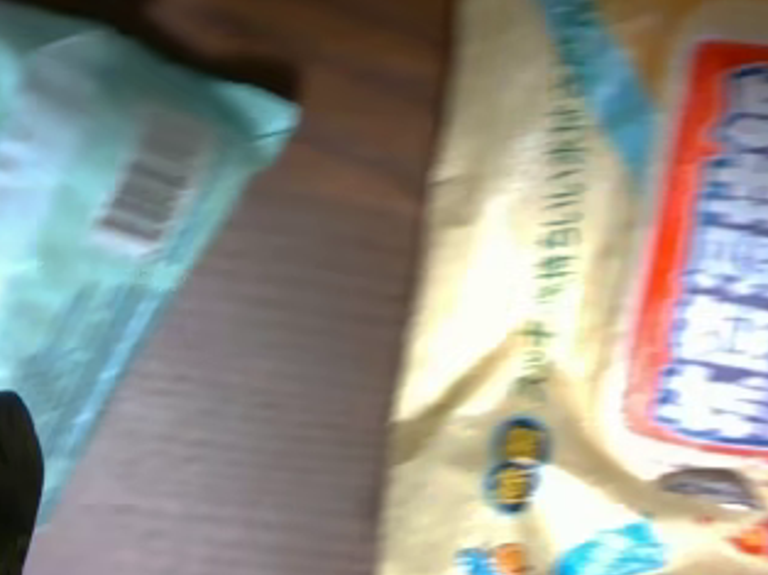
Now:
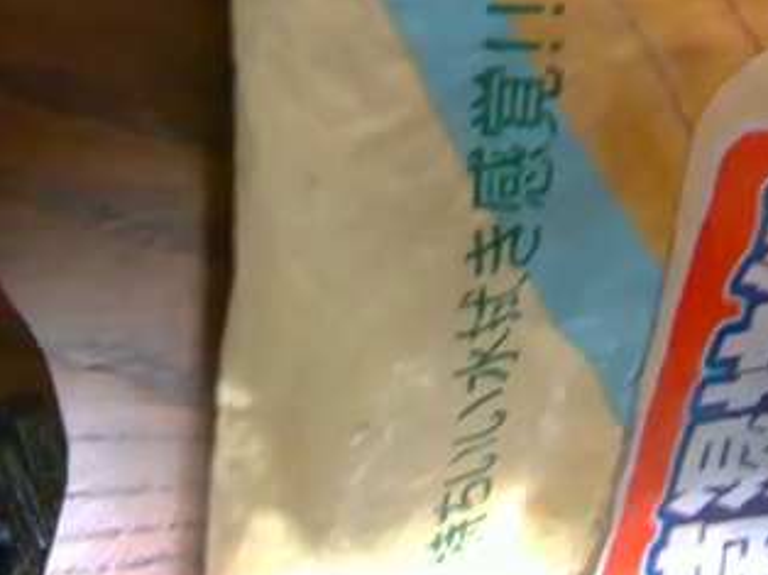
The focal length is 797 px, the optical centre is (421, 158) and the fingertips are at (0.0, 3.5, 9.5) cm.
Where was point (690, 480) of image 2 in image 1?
[703, 263]
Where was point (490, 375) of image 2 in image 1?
[573, 158]
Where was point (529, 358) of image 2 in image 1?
[596, 154]
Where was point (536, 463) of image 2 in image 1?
[604, 226]
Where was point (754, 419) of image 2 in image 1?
[752, 236]
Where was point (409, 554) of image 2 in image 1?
[524, 264]
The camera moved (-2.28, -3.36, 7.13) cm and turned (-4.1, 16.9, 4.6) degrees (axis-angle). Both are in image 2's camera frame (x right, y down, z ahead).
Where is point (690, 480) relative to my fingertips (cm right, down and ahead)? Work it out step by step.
In image 1: (703, 263)
Lens distortion: small
Corrected for the turn = (703, 263) rotated by (4.1, -16.9, -4.6) degrees = (461, 188)
Shift in y = 188 − 480 = -292 px
Pixels from centre = 188 − 158 = 30 px
Depth = (focal length × move down − pixels from centre × move ahead) ÷ shift = (797 × (-3.36) − 30 × 7.13) ÷ (-292) = (-2677.92 − 213.9) ÷ (-292) = -2891.82 ÷ (-292) = 9.9 cm
Right of the camera = (x − centre x) × depth ÷ focal length = (690 − 421) × 9.9 ÷ 797 = 3.3 cm
Down from the camera = (y − centre y) × depth ÷ focal length = (480 − 158) × 9.9 ÷ 797 = 4.0 cm
Offset = (right, down, depth) − fingertips = (3.3, 4.0, 9.9) − (0.0, 3.5, 9.5) = (3.3, 0.5, 0.4) cm
Between the fingers? maybe
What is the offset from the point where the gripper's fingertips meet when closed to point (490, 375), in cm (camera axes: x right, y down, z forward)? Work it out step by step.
In image 1: (573, 158)
Lens distortion: small
Corrected for the turn = (573, 158) rotated by (4.1, -16.9, -4.6) degrees = (333, 98)
Shift in y = 98 − 375 = -277 px
Pixels from centre = 98 − 158 = -60 px
Depth = (focal length × move down − pixels from centre × move ahead) ÷ shift = (797 × (-3.36) − (-60) × 7.13) ÷ (-277) = (-2677.92 − (-427.8)) ÷ (-277) = -2250.12 ÷ (-277) = 8.1 cm
Right of the camera = (x − centre x) × depth ÷ focal length = (490 − 421) × 8.1 ÷ 797 = 0.7 cm
Down from the camera = (y − centre y) × depth ÷ focal length = (375 − 158) × 8.1 ÷ 797 = 2.2 cm
Offset = (right, down, depth) − fingertips = (0.7, 2.2, 8.1) − (0.0, 3.5, 9.5) = (0.7, -1.3, -1.4) cm
Between the fingers? maybe
